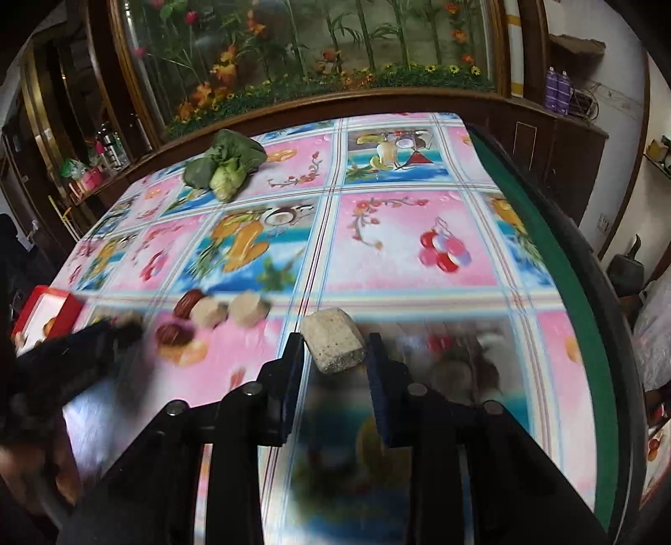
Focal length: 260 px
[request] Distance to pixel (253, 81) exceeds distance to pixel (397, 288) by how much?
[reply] 738 millimetres behind.
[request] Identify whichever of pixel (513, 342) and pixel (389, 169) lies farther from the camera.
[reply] I'd go with pixel (389, 169).
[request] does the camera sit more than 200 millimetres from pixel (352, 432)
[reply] No
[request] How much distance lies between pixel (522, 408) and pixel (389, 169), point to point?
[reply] Roughly 270 millimetres.
